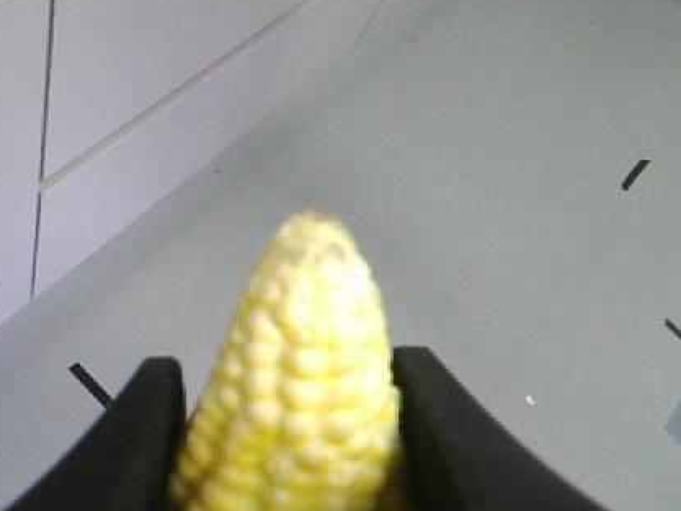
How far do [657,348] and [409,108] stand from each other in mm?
675

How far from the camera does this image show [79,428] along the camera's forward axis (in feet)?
3.89

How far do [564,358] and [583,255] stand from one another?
0.24 meters

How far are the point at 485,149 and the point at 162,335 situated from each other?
0.81 meters

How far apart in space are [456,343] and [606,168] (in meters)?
0.61

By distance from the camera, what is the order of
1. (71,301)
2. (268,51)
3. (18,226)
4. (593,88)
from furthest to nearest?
1. (593,88)
2. (71,301)
3. (268,51)
4. (18,226)

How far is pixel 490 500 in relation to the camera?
0.08 meters

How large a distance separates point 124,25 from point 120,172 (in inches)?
12.52

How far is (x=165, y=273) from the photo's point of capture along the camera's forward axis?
134.3 cm

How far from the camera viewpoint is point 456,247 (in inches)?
62.19

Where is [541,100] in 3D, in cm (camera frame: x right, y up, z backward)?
(45.2, 35.2, -184.4)

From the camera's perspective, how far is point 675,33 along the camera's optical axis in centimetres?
212.4

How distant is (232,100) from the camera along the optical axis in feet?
3.75

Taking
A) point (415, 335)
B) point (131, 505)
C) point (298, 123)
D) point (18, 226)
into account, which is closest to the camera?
point (131, 505)

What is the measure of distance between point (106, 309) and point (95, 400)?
0.492ft

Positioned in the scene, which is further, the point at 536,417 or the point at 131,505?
the point at 536,417

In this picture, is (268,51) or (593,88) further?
(593,88)

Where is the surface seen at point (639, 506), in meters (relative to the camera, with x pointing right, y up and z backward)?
(0.507, -0.426, -1.464)

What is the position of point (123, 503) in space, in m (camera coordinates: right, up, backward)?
(-0.020, -0.023, -0.077)

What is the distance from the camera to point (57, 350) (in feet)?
4.01

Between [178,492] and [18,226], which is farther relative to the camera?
[18,226]

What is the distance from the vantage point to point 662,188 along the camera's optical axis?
1.85 metres

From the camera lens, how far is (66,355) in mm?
1225
